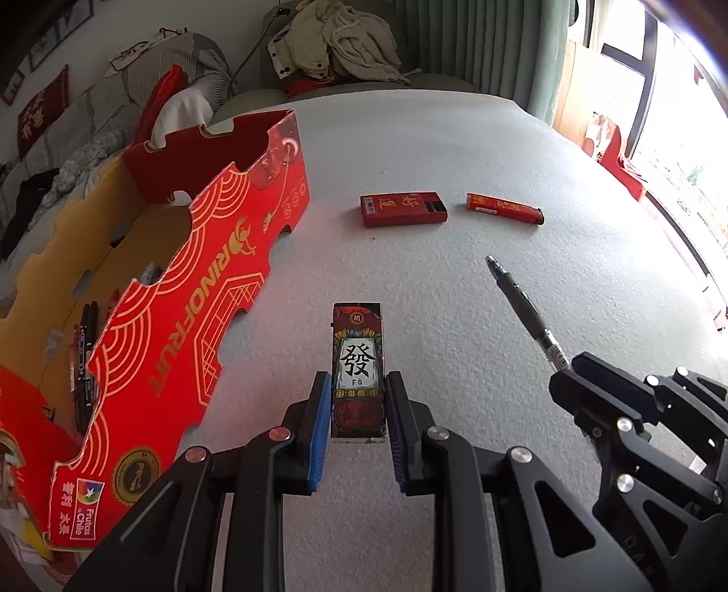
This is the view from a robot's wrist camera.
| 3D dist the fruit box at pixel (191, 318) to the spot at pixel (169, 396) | 3.9cm |
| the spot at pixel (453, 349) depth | 15.6cm |
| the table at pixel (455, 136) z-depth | 31.9cm |
